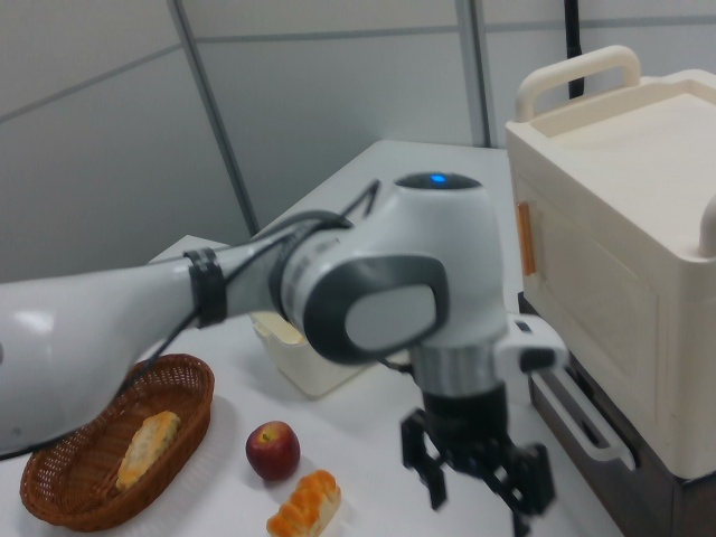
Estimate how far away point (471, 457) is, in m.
0.60
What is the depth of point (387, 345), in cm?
49.4
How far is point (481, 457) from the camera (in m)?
0.60
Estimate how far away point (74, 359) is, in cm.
42.4
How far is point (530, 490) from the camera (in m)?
0.58
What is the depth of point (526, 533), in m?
0.61
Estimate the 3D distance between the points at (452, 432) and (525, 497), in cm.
9.8
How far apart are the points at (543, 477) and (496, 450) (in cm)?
4.5
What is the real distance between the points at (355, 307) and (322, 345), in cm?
4.0
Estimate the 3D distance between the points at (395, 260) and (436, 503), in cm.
30.7
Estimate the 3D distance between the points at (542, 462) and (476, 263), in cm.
19.5
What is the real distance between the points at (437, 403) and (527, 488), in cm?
10.8
